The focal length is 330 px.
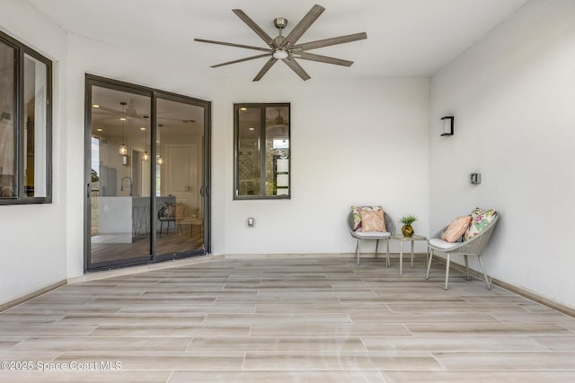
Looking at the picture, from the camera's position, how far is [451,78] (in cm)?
468

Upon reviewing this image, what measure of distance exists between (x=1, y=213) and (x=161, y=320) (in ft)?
5.64

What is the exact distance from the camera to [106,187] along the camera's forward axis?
411 centimetres

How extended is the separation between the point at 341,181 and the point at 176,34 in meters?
3.11

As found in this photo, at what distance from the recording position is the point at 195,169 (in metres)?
4.95

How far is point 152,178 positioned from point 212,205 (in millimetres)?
1015

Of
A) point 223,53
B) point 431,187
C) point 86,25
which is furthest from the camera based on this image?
point 431,187

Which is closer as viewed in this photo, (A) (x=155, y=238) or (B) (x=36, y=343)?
(B) (x=36, y=343)

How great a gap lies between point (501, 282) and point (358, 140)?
9.11ft

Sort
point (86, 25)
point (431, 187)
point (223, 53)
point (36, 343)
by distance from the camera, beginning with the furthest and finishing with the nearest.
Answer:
point (431, 187)
point (223, 53)
point (86, 25)
point (36, 343)

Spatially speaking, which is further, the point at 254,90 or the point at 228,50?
the point at 254,90

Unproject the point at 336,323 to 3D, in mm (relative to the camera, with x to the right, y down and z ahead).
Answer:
(381, 1027, 2584)

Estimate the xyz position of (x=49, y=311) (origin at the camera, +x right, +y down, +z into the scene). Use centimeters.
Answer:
(-205, 104, 286)

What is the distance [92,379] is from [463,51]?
16.8ft

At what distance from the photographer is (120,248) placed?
4.27 metres

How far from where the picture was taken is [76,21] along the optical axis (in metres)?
3.57

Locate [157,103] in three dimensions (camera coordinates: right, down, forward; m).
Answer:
(-1.78, -1.21, 4.56)

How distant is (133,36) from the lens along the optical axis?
12.9 feet

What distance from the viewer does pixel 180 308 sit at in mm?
2945

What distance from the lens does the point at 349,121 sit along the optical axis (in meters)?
5.36

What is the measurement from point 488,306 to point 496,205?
124 cm

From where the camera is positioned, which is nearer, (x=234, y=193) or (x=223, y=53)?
(x=223, y=53)

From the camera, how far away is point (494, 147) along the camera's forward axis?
3.75 m
